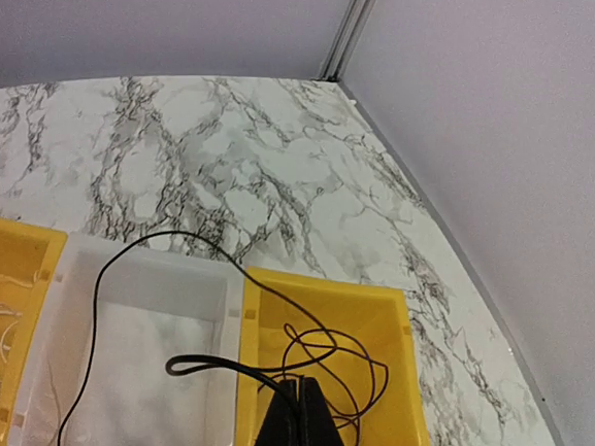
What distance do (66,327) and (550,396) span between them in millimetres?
488

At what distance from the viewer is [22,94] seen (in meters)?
0.362

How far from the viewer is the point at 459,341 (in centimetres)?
33.8

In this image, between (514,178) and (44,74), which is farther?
(44,74)

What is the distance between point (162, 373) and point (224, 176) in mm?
218

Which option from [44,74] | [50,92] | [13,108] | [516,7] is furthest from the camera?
[44,74]

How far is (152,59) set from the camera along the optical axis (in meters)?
0.503

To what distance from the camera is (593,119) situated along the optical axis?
265 mm

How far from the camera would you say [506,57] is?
1.128 feet

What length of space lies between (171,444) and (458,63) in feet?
1.700

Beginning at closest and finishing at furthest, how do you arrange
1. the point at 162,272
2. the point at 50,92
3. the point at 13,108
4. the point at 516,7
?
the point at 162,272 → the point at 516,7 → the point at 13,108 → the point at 50,92

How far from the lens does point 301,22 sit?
21.74 inches

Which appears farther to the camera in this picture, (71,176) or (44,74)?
(44,74)

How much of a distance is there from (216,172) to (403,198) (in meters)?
0.242

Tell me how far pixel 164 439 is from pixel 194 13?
54.9 centimetres

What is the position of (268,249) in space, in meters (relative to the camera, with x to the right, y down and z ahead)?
(-0.028, 0.026, 0.340)

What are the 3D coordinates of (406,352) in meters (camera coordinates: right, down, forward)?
(0.074, 0.088, 0.224)

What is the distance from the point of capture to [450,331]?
343 mm

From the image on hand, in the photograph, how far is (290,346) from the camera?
0.908 ft

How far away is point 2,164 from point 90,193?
4.86 inches

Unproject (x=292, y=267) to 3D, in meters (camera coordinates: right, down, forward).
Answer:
(-0.005, 0.042, 0.335)

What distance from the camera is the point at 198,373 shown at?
24.4cm

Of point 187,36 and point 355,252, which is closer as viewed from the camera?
point 355,252
